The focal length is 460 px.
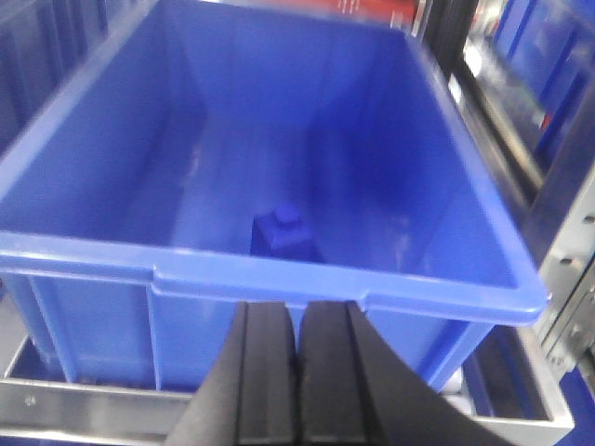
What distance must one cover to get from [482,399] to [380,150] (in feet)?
1.121

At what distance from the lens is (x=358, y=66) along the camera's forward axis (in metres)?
0.648

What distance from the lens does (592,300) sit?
469 mm

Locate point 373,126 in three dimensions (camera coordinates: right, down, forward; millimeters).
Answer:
(115, -121, 691)

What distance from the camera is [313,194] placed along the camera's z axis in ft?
1.952

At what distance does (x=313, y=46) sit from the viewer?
63.4 centimetres

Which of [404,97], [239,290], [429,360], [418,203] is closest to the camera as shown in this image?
[239,290]

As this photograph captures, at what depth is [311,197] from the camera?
23.22 inches

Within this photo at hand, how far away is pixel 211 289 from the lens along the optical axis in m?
0.261

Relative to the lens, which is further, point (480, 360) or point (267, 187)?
point (267, 187)

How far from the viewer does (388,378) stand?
0.269 ft

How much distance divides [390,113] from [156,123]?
31.2cm

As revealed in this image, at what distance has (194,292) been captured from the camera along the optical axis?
262mm

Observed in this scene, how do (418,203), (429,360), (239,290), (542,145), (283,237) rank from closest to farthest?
1. (239,290)
2. (429,360)
3. (283,237)
4. (418,203)
5. (542,145)

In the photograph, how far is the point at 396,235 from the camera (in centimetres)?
53.5

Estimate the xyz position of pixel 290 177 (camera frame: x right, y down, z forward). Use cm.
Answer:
(-0.8, -4.1, 61.4)

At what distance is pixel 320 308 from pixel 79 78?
0.375 metres

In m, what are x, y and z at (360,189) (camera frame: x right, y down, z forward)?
(0.086, -0.024, 0.616)

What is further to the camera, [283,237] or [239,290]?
[283,237]

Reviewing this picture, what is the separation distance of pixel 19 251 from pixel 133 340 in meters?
0.104

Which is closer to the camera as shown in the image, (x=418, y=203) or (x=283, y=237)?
(x=283, y=237)

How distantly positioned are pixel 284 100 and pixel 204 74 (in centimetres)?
12.1

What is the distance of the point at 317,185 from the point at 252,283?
14.18 inches
